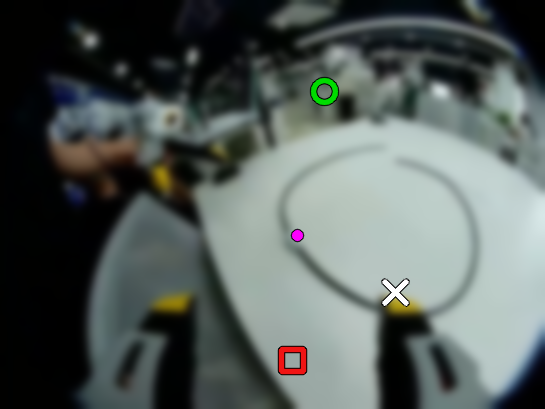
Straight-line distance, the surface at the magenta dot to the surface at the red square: 20.4 cm.
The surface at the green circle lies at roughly 350.2 cm from the camera.
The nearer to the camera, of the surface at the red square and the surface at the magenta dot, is the surface at the red square.
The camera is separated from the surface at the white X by 18.5 cm.
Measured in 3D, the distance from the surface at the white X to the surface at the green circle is 453.7 cm.
